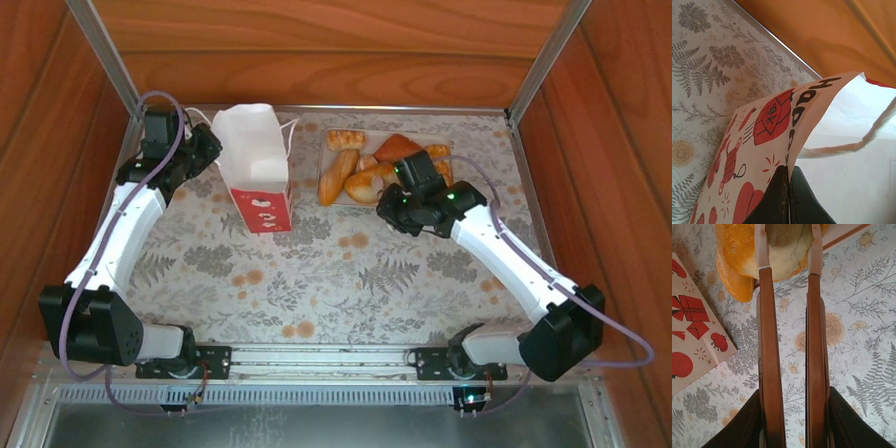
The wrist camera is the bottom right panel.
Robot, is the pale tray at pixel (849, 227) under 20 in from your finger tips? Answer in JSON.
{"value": true}

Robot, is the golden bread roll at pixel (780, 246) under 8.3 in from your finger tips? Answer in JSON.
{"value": true}

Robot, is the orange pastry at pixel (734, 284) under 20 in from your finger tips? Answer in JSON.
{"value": true}

